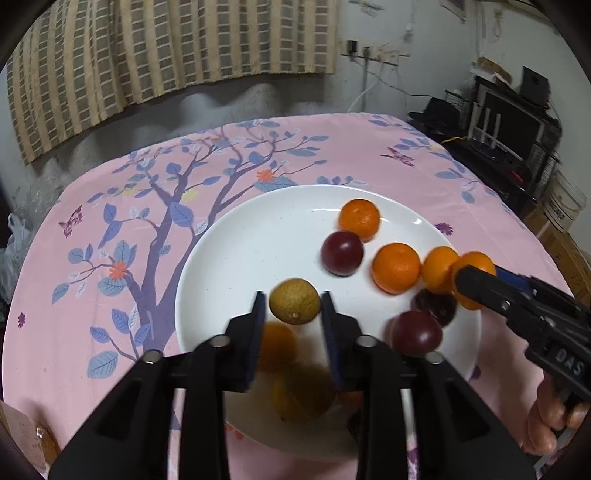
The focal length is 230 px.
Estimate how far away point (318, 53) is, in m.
0.61
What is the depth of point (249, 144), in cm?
37.5
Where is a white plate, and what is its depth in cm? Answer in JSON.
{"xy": [267, 240], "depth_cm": 22.3}
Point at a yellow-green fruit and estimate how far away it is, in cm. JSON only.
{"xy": [302, 394], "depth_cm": 10.4}
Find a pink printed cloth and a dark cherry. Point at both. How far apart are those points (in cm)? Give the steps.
Pink printed cloth: at (113, 257), depth ~ 21.2 cm
Dark cherry: at (341, 252), depth ~ 18.4 cm
Gap across the image ~ 25.6 cm
Depth gap = 21.2 - 18.4 = 2.8 cm
Distance = sqrt(gap across the image**2 + depth gap**2) = sqrt(25.6**2 + 2.8**2) = 25.8 cm
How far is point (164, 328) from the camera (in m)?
0.16
